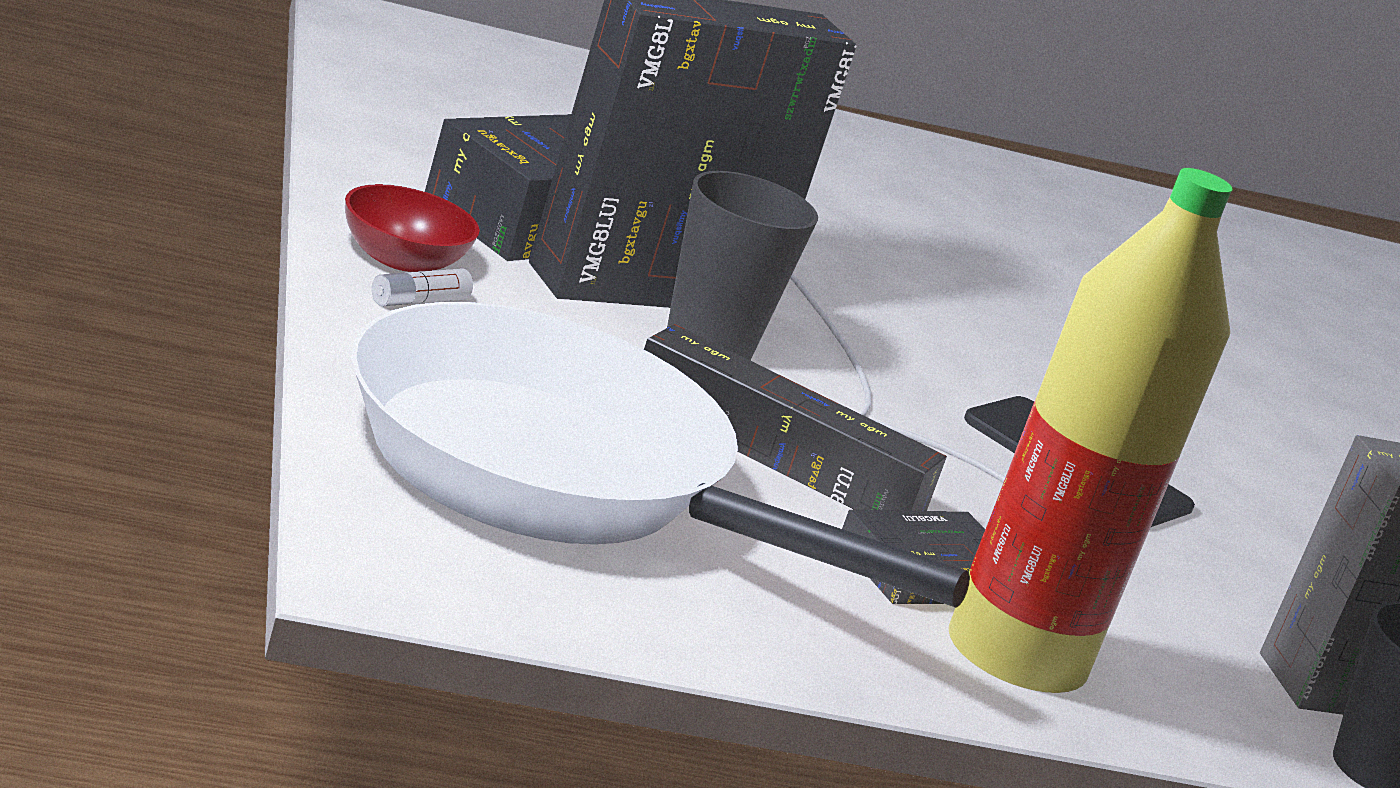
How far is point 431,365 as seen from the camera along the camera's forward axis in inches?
66.30

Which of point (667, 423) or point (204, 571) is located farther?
point (204, 571)

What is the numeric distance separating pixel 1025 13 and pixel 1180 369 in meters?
3.107

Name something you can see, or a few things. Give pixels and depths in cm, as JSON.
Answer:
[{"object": "cup", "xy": [737, 257], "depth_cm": 179.9}, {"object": "box", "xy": [806, 429], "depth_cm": 170.4}]

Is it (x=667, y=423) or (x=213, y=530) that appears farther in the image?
(x=213, y=530)

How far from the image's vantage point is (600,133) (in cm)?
182.0

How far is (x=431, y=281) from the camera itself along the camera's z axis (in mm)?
1785

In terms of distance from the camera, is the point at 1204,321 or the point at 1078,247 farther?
the point at 1078,247

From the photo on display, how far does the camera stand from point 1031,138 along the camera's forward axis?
181.93 inches

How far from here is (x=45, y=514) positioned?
262.0 cm

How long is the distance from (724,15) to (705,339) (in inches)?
9.17

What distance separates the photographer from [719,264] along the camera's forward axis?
5.922 feet

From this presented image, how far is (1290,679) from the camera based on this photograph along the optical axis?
5.414ft

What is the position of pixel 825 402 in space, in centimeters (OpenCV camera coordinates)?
(8.1, 0.5, 172.8)

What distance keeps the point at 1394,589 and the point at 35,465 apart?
5.041 feet

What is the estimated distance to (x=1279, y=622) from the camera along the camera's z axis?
65.85 inches

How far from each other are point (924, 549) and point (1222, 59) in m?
3.166

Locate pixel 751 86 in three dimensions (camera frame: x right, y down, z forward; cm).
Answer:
(3.5, -21.1, 184.3)
